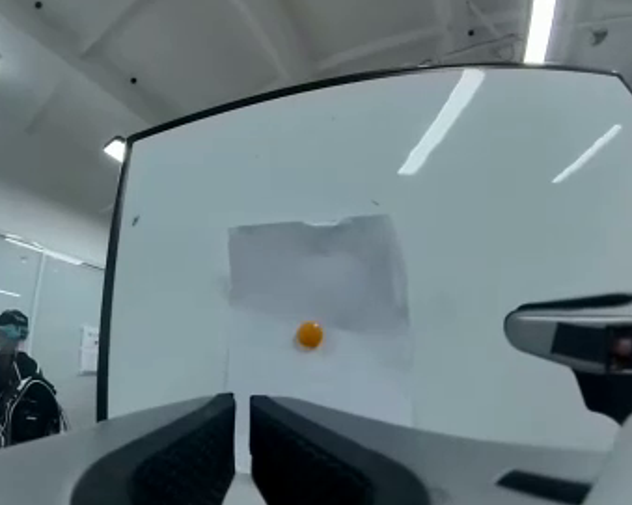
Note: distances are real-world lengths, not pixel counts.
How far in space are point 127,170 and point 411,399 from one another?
1.956ft

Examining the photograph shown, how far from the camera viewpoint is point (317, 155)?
0.431 metres

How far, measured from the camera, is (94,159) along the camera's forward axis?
261.0cm

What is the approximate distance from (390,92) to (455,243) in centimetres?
29.7

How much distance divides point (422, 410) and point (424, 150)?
357mm

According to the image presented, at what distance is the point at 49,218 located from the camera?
2149mm

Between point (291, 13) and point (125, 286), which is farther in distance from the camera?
point (291, 13)

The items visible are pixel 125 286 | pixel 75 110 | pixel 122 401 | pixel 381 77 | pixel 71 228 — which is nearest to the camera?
pixel 122 401

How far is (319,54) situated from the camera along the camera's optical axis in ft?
8.388

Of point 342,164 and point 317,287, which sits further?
point 342,164

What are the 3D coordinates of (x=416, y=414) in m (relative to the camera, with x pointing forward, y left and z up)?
(0.294, -0.119, -0.179)

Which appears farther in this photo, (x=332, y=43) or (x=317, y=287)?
(x=332, y=43)

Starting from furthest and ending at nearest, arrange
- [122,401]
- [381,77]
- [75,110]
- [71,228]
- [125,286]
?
[71,228]
[75,110]
[381,77]
[125,286]
[122,401]

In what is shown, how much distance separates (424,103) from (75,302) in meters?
3.371

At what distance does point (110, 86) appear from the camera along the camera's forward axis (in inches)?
77.91

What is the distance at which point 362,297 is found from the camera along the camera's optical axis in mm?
339

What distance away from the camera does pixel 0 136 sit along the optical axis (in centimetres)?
160.4

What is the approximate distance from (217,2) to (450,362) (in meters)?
2.808

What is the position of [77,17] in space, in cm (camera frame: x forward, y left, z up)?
(137.5, 182.6, 201.6)

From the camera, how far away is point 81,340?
2240 millimetres

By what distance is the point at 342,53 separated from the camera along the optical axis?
2.575 metres

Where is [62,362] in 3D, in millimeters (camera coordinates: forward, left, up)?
(1972, 2474, -1137)

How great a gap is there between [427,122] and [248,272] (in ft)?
1.231
